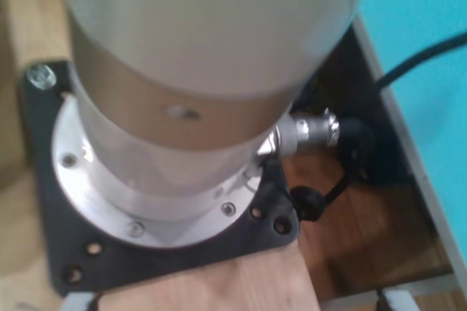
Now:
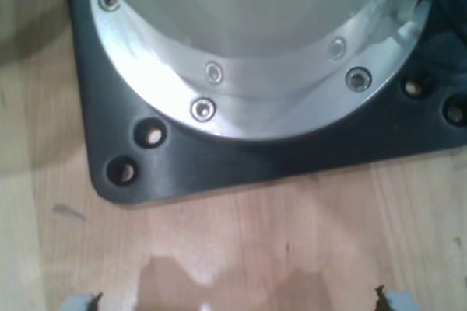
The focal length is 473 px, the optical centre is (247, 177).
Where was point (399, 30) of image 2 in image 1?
[248, 182]
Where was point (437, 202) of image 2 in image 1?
[275, 279]
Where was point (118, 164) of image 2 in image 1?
[68, 270]
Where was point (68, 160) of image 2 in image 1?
[28, 269]
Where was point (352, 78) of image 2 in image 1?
[225, 208]
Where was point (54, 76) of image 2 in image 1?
[15, 209]
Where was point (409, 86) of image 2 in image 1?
[254, 212]
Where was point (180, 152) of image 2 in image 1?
[115, 258]
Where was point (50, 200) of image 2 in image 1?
[14, 300]
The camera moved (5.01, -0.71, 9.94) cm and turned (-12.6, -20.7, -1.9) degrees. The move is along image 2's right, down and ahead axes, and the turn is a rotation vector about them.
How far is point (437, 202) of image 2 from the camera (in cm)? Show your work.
Match in image 1: (275, 279)
Lens distortion: small
With the camera's turn undone = (275, 279) rotated by (12.6, 20.7, 1.9) degrees = (454, 181)
Parallax in y = 181 - 202 = -21 px
Pixels from centre = 181 - 177 = 4 px
Depth = (focal length · move down - pixels from centre · move ahead) / parallax = (473 · (-0.71) - 4 · 9.94) / (-21) = (-335.83 - 39.76) / (-21) = -375.59 / (-21) = 17.9 cm
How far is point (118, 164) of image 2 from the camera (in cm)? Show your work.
Match in image 1: (68, 270)
Lens distortion: small
With the camera's turn undone = (68, 270) rotated by (12.6, 20.7, 1.9) degrees = (248, 158)
Parallax in x = 248 - 118 = 130 px
Pixels from centre = 248 - 247 = 1 px
Depth = (focal length · move right - pixels from centre · move ahead) / parallax = (473 · 5.01 - 1 · 9.94) / 130 = (2369.73 - 9.94) / 130 = 2359.79 / 130 = 18.2 cm
